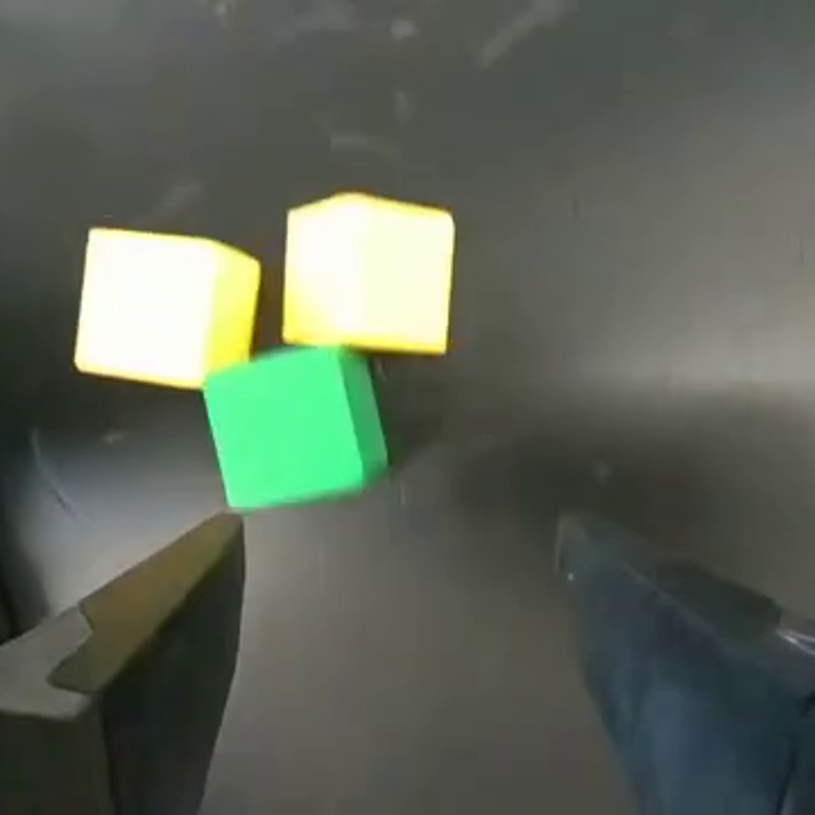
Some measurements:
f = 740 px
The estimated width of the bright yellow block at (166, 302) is 1.4 inches.
